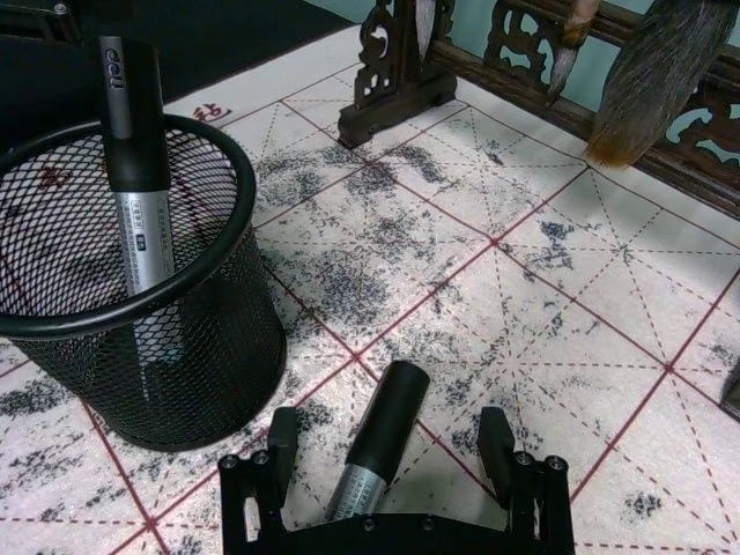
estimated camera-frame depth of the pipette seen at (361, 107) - Not visible.
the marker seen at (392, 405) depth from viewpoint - 17.4cm.
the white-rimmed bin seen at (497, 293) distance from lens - White-rimmed bin not found.
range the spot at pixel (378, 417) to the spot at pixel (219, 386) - 5.9cm.
